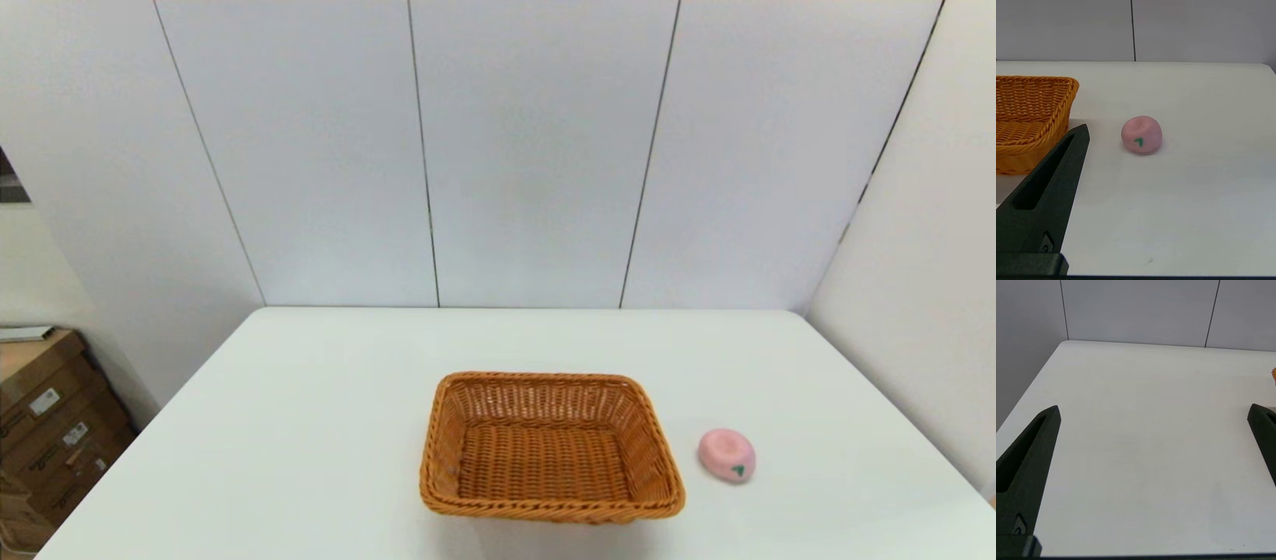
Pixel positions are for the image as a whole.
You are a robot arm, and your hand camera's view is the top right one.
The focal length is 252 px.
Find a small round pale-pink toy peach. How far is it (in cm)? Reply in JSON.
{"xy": [1141, 135], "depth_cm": 35.1}
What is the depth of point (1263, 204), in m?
0.297
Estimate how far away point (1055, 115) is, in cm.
32.8
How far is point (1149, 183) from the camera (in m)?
0.325
